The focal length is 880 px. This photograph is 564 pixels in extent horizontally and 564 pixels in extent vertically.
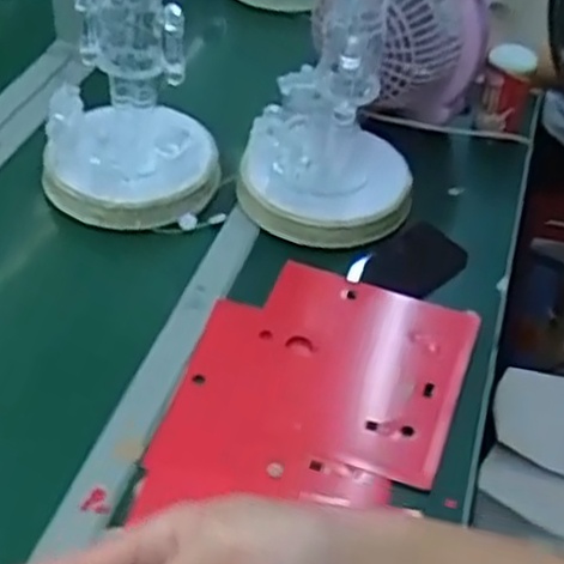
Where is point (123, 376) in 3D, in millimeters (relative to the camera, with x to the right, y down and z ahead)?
(-215, 128, 1218)

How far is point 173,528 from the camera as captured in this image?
37.7 cm

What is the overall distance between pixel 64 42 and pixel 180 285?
480mm

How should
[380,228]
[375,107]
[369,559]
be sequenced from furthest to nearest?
[375,107] → [380,228] → [369,559]

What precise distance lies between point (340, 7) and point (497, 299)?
36.7cm

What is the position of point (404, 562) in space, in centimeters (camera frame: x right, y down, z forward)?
(5.1, 11.6, 37.1)

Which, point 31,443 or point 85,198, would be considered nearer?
point 85,198

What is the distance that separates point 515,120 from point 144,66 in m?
0.486

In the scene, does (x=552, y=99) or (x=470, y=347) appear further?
(x=552, y=99)

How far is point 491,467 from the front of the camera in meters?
0.950

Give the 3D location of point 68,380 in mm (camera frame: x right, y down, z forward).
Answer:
(-285, 131, 1201)

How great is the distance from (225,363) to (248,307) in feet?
0.264

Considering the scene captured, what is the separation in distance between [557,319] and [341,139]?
1.857 feet

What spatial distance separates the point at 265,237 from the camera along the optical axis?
1.056 metres

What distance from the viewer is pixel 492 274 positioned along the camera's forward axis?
993 millimetres

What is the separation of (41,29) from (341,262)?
0.917 meters

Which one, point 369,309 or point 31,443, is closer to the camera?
point 369,309

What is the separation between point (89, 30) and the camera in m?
1.030

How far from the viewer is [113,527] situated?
0.767 meters

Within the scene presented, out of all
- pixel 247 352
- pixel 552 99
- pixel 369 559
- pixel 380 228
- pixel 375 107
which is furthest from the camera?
pixel 552 99

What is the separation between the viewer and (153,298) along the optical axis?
1.159 m

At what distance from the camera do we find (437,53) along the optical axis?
108.7 centimetres

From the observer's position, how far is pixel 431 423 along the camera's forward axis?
2.809ft
